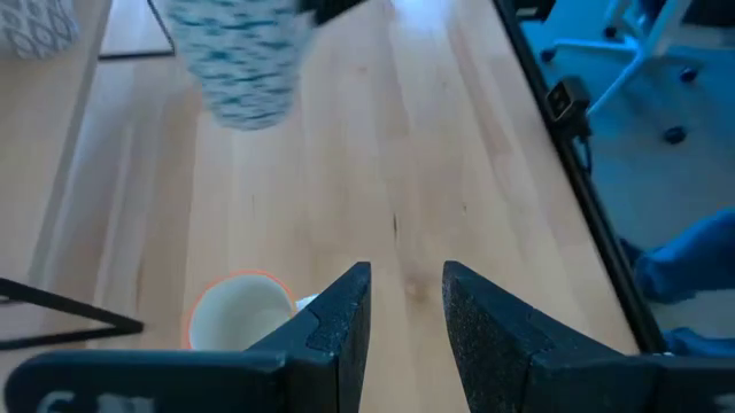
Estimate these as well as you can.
distance camera to the grey-patterned mug near [39, 29] - 0.324 m
fingertip-to-grey-patterned mug near [39, 29] lateral offset - left 0.302 m
EE vertical move in image to aim at the grey-patterned mug near [39, 29] - up
